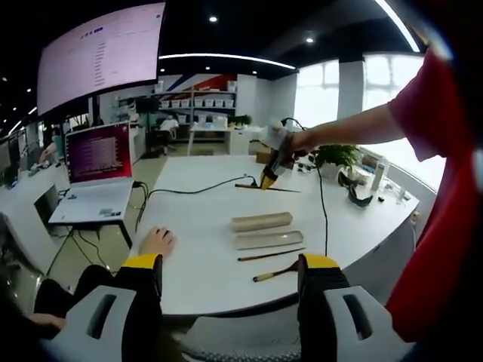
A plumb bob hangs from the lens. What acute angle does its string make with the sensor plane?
Approx. 25 degrees
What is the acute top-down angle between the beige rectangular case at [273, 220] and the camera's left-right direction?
Approx. 15 degrees
